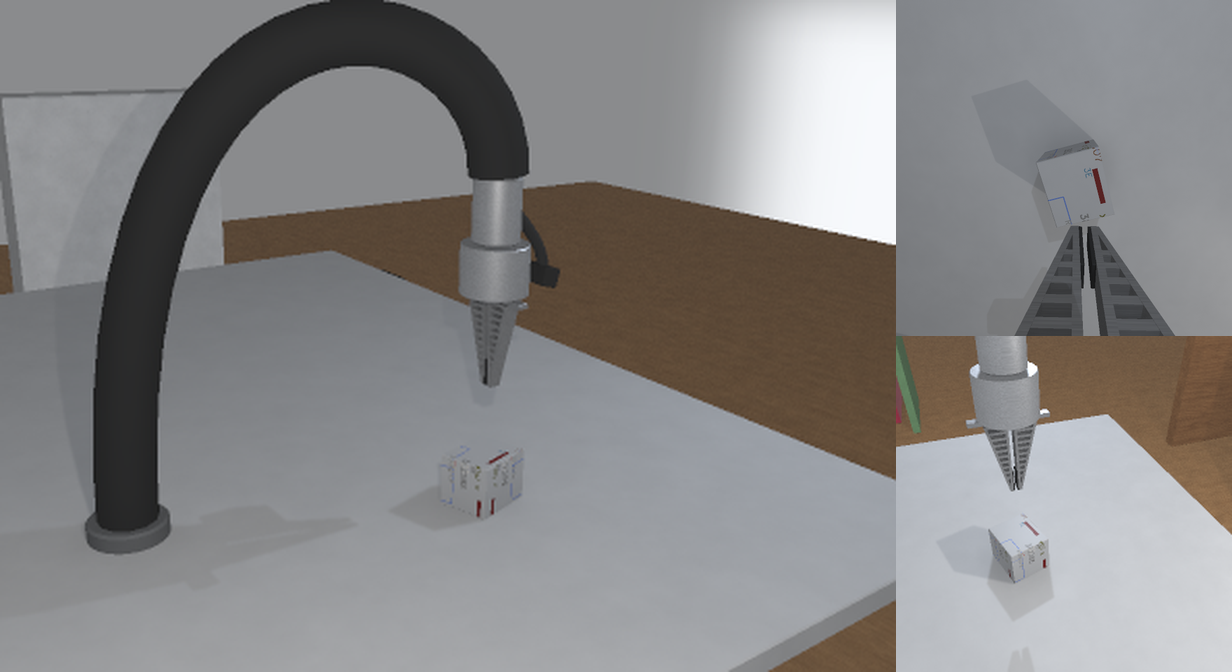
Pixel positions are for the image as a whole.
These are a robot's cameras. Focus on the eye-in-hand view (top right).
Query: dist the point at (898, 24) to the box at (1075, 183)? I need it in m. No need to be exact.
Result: 0.27
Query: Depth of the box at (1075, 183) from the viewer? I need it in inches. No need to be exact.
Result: 8
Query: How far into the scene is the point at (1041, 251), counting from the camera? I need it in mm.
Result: 302
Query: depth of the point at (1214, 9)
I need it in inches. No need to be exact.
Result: 8
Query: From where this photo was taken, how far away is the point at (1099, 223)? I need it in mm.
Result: 284
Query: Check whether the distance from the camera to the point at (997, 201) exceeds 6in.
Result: Yes.
